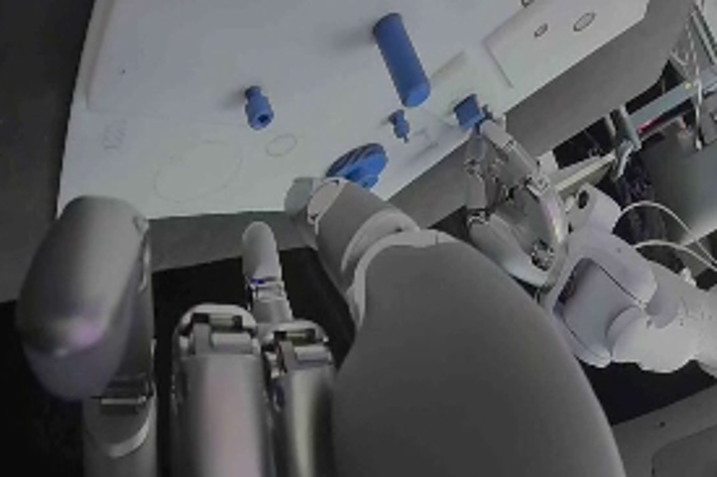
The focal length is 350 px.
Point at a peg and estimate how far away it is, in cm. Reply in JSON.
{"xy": [402, 58], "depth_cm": 15.3}
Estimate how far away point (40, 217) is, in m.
0.174
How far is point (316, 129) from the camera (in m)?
0.242
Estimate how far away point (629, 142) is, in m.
1.034
